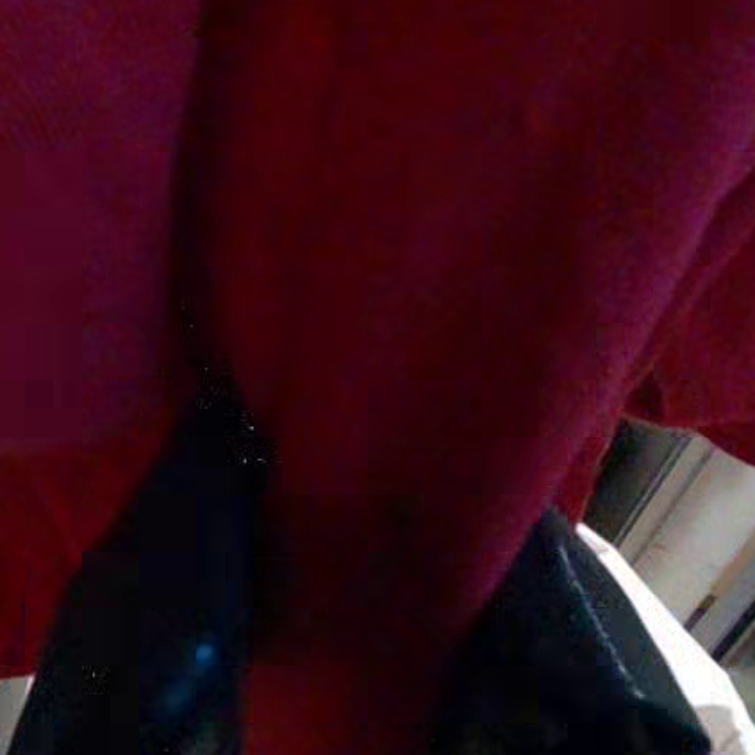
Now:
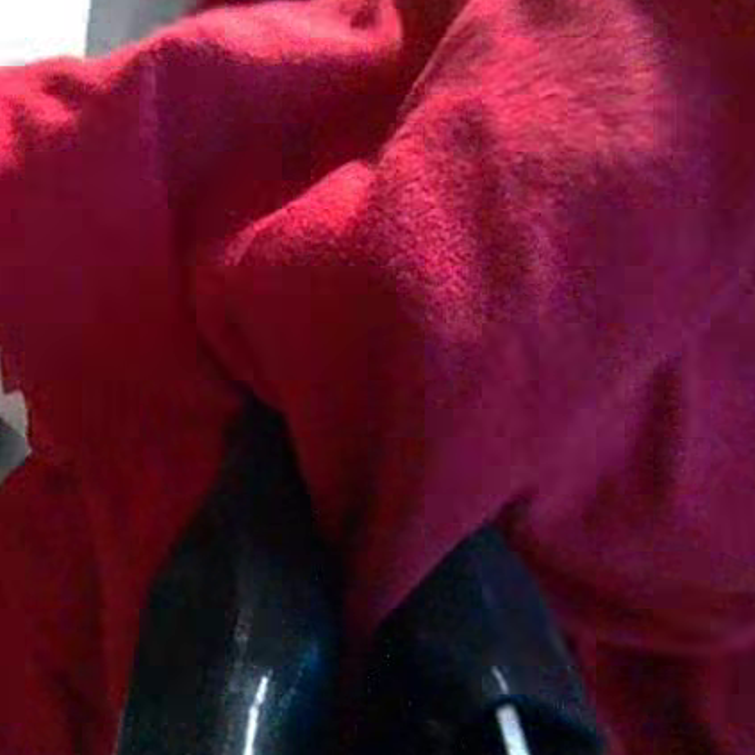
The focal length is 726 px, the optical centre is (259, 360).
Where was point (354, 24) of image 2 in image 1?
out of view
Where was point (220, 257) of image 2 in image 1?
moved
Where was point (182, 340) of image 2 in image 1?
moved
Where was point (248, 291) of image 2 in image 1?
moved
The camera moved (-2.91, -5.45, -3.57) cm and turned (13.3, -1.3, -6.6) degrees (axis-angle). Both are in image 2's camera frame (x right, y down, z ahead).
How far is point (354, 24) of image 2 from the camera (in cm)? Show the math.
In image 1: out of view, so can't triangulate
Depth: about 9.5 cm
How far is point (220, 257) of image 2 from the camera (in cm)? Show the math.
In image 1: it moved, so can't triangulate
Depth: about 8.1 cm
